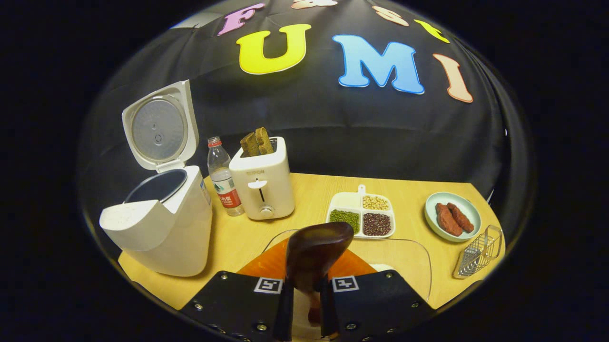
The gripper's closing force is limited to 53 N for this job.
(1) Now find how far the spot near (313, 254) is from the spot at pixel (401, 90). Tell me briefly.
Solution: Roughly 64.9 cm in a straight line.
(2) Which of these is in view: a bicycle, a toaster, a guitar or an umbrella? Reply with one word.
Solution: Toaster
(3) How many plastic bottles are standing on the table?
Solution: There is one plastic bottle on the table.
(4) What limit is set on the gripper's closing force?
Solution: 53 N
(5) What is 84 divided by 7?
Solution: It is 12
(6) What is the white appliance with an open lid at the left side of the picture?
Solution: A rice cooker
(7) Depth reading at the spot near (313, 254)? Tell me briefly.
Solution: About 6.1 cm.
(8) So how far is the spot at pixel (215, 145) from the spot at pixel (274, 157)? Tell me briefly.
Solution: I get 14.1 cm.
